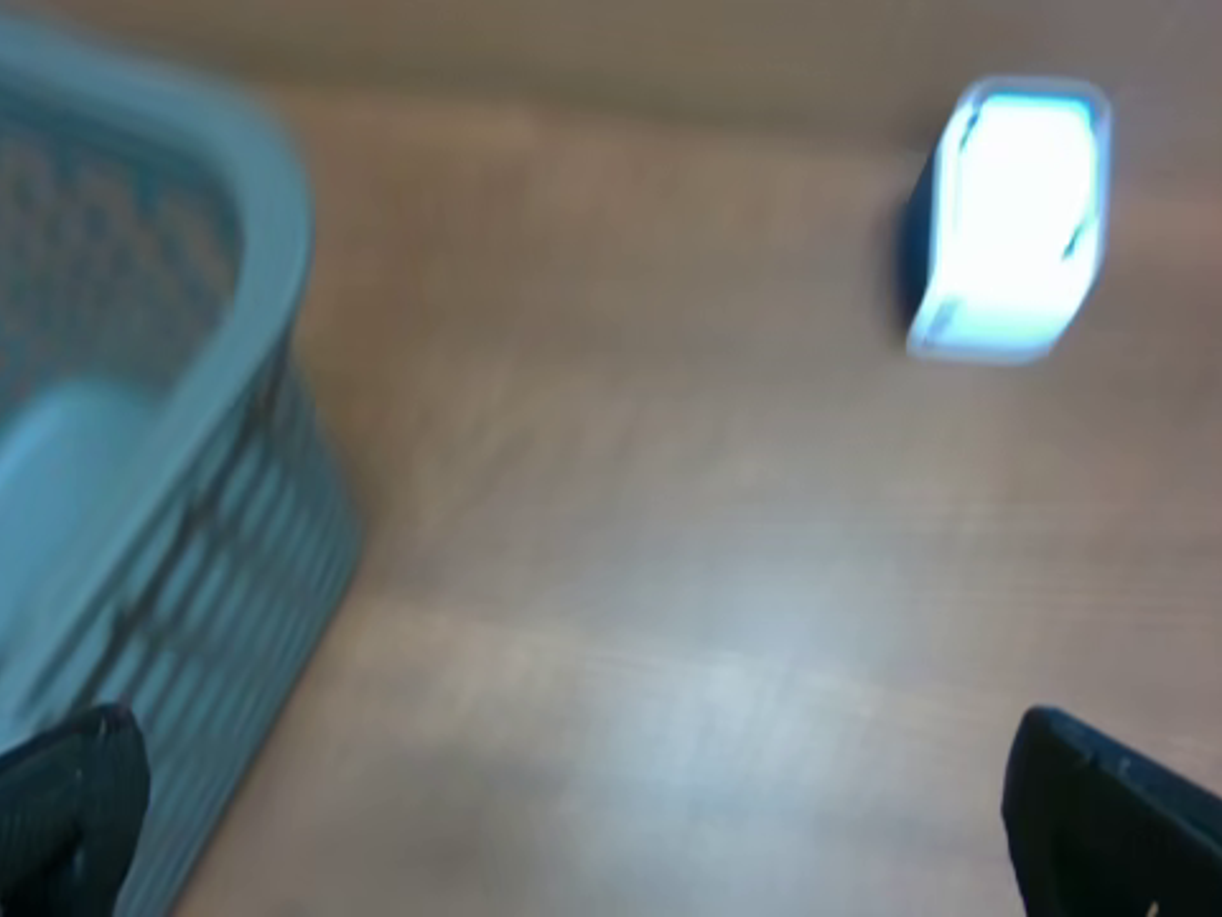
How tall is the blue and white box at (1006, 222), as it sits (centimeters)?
9.3
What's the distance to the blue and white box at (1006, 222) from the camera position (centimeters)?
47.5
